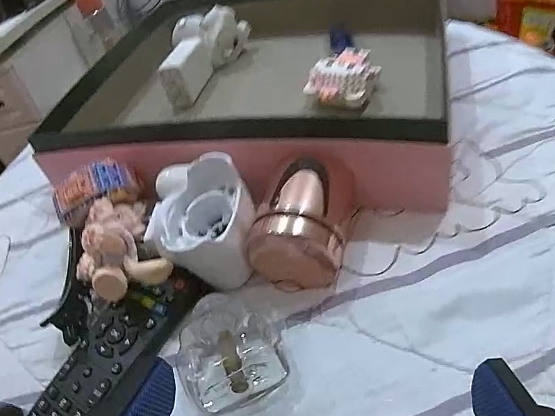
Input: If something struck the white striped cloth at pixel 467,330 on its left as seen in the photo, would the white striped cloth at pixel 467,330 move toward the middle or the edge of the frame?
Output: The edge
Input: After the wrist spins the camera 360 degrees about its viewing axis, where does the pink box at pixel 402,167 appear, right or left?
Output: Right
